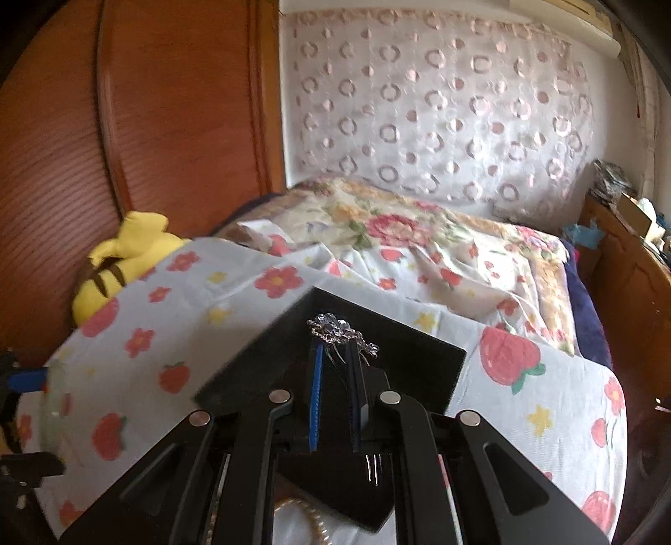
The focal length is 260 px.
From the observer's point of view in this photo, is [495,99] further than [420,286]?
Yes

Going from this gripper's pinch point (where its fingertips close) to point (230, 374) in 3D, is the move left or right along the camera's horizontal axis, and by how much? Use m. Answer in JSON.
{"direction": "left", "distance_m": 0.067}

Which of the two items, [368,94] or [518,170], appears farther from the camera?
[368,94]

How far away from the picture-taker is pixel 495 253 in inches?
33.23

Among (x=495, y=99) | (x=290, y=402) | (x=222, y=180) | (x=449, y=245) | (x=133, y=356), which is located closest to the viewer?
(x=290, y=402)

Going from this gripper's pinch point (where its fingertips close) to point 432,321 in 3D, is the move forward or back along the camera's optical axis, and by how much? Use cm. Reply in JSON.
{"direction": "forward", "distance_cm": 11.9}

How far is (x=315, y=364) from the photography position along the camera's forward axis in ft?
0.317

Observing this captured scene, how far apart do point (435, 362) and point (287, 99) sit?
2.264 meters

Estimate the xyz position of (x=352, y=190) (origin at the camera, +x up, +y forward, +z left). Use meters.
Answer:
(0.451, 1.199, -0.088)

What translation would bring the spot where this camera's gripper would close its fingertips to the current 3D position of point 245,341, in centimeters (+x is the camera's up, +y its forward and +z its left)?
(-2.0, 10.5, 8.6)

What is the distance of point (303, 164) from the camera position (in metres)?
2.052

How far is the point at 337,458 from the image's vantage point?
146mm

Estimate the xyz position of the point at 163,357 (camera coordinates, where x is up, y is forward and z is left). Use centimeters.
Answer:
(-7.6, 21.4, 17.4)

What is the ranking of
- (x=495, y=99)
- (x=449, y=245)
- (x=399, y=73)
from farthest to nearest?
(x=399, y=73) > (x=495, y=99) > (x=449, y=245)

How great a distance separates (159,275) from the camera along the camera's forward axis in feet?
1.056

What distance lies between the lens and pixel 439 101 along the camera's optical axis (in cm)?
132.2

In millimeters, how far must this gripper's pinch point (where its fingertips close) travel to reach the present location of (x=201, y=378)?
149

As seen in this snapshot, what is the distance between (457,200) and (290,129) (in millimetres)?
1462

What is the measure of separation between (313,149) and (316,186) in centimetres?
97.9

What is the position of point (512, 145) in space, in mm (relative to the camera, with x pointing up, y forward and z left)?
(938, 1260, -1215)

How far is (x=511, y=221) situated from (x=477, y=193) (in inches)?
13.40

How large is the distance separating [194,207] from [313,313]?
89.7 centimetres

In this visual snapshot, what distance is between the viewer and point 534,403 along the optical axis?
0.532ft

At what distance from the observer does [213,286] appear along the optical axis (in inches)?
11.78

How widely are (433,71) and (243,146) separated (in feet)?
4.441

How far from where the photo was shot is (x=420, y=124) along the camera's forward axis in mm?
1487

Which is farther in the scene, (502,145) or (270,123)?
(270,123)
